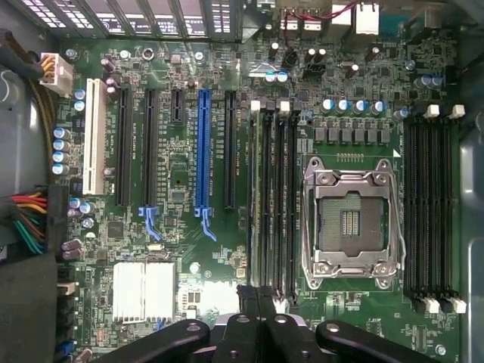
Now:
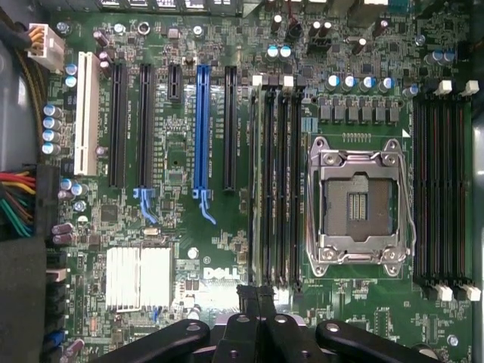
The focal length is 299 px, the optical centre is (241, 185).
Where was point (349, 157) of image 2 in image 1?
[342, 177]
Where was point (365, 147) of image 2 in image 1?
[358, 166]
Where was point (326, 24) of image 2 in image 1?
[320, 51]
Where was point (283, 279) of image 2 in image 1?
[279, 292]
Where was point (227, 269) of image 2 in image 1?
[227, 282]
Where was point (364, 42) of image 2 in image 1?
[356, 68]
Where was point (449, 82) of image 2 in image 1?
[436, 106]
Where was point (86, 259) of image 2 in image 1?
[94, 273]
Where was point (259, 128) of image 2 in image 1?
[257, 149]
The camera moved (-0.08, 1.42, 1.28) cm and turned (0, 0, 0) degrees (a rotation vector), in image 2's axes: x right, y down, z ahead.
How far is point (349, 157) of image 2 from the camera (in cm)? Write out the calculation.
Same point in image 1: (342, 177)
Lens distortion: small
Without the rotation = (342, 177) rotated by (0, 0, 0) degrees = (342, 177)
Disparity in y = 177 - 157 = 20 px
Pixels from centre = 177 - 185 = -8 px
Depth = (focal length · move down - pixels from centre · move ahead) / disparity = (299 · 1.42 - (-8) · 1.28) / 20 = (424.58 - (-10.24)) / 20 = 434.82 / 20 = 21.7 cm
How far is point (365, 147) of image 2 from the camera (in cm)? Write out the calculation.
Same point in image 1: (358, 166)
Lens distortion: small
Without the rotation = (358, 166) rotated by (0, 0, 0) degrees = (358, 166)
Disparity in y = 166 - 147 = 19 px
Pixels from centre = 166 - 185 = -19 px
Depth = (focal length · move down - pixels from centre · move ahead) / disparity = (299 · 1.42 - (-19) · 1.28) / 19 = (424.58 - (-24.32)) / 19 = 448.9 / 19 = 23.6 cm
